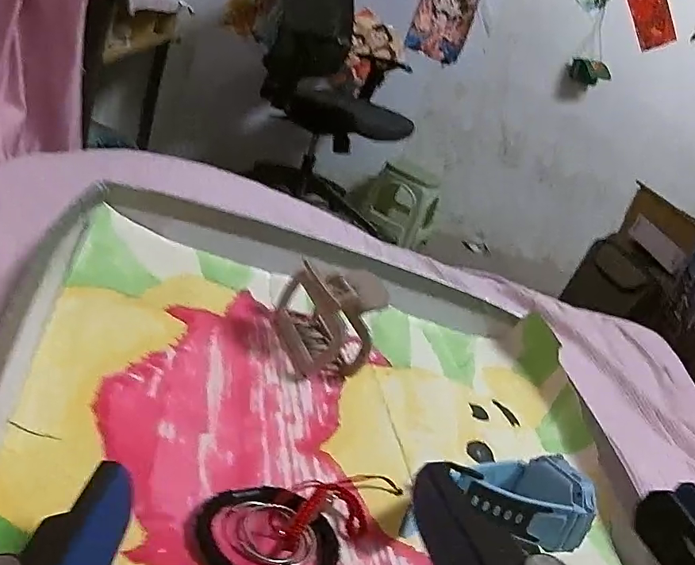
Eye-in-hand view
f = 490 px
Query: Depth to the blue watch @ (x=527, y=501), please.
Result: 0.6 feet
Query: distance from camera to the shallow grey tray @ (x=20, y=347)?
Result: 0.5 feet
Query: Compute the depth difference, point (x=140, y=145) minus point (x=259, y=291).
Result: 5.1 feet
Query: Is point (x=103, y=243) nearer the camera than point (x=540, y=267), or is it the reverse?
Result: point (x=103, y=243)
Query: How far away from the viewer does point (x=420, y=174) sit?
Result: 6.7 feet
